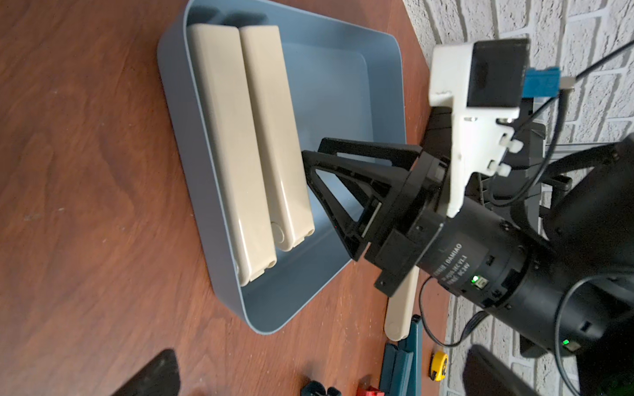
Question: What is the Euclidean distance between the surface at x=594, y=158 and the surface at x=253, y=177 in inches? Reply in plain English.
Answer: The straight-line distance between the surface at x=594, y=158 and the surface at x=253, y=177 is 8.1 inches.

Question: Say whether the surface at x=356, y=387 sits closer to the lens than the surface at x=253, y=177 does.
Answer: No

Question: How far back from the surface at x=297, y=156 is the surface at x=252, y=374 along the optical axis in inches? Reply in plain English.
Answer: With the surface at x=297, y=156 set to zero depth, the surface at x=252, y=374 sits at 1.3 inches.

